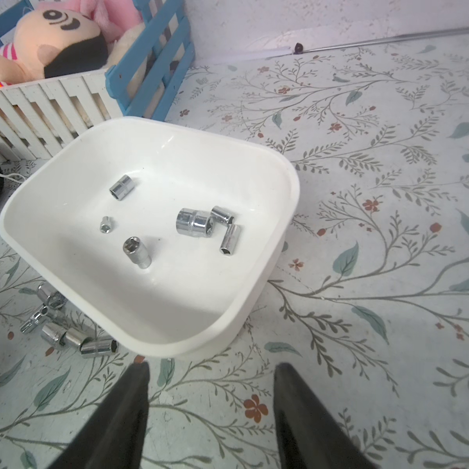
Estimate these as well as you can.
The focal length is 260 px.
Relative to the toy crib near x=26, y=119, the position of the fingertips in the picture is lower.
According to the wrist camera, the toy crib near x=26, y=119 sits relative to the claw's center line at 5cm up.
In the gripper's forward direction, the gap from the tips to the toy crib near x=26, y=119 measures 32cm.
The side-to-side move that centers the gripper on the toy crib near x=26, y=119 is 26cm to the left.
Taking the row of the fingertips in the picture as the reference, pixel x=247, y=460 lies below it.
